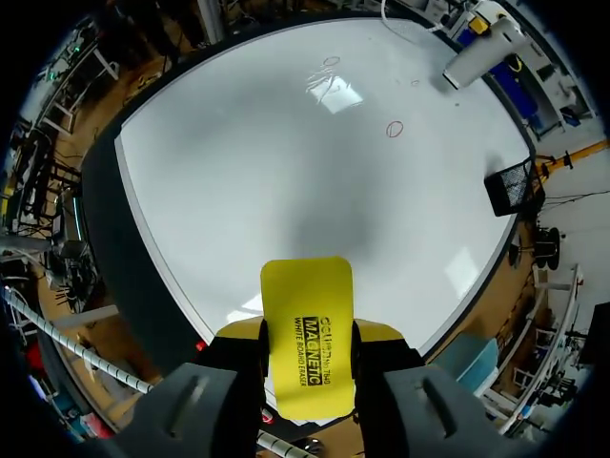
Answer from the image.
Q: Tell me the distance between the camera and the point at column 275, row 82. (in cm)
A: 22.6
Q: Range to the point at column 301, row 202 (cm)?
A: 21.3
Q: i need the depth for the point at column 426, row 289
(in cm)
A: 21.7
